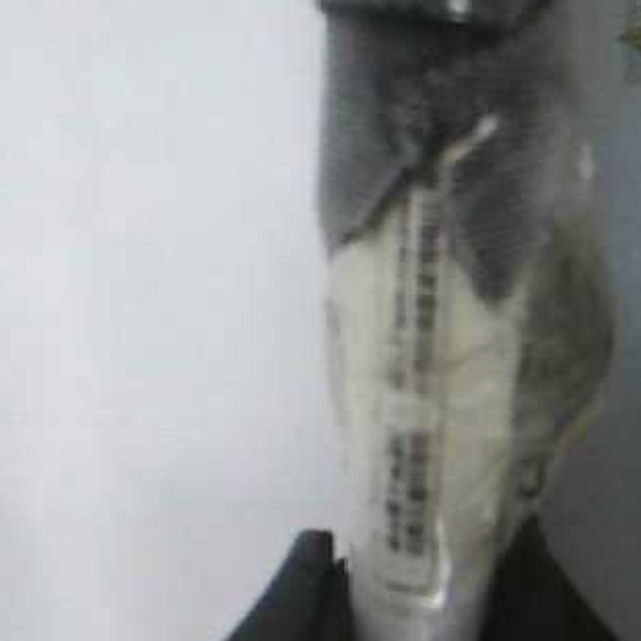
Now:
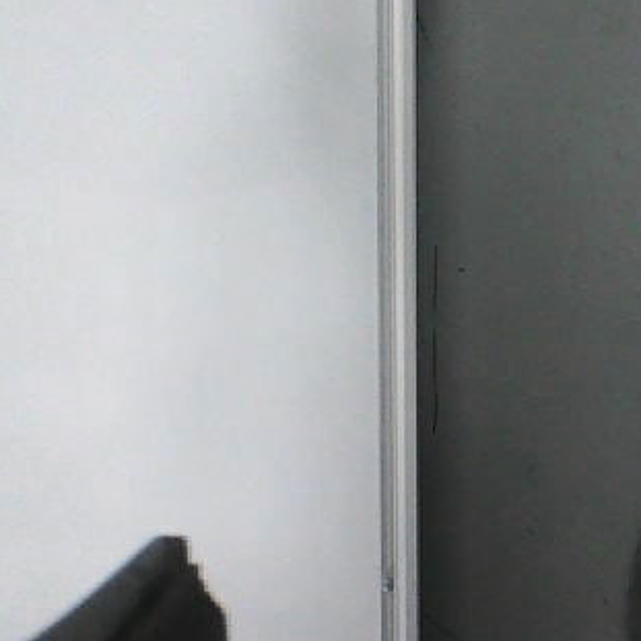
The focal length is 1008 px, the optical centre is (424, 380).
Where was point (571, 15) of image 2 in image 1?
out of view
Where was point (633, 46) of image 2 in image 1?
out of view
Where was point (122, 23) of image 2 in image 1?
out of view
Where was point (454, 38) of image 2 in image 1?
out of view
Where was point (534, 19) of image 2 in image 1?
out of view
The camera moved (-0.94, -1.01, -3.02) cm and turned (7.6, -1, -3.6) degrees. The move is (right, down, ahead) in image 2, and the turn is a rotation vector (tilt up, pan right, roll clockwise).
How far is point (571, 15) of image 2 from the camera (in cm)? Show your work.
Same point in image 1: out of view, so can't triangulate
Depth: about 103.1 cm
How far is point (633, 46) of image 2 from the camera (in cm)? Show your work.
Same point in image 1: out of view, so can't triangulate
Depth: about 101.3 cm
